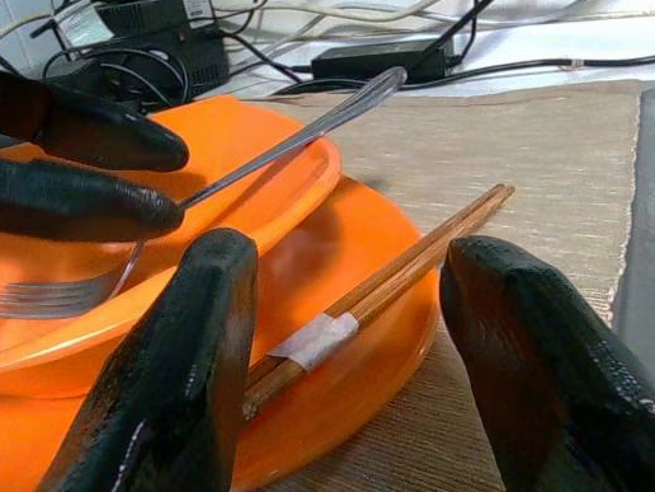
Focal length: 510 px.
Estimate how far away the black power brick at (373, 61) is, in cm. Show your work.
Actual size ≈ 14.1 cm
Opposite edges: (312, 61), (458, 61)
Apparent size = 458 − 312 = 146 px
Depth = focal length × actual size / apparent size = 510 × 14.1 / 146 = 49.3 cm
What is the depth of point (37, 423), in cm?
15.5
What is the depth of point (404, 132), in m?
0.356
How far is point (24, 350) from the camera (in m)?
0.105
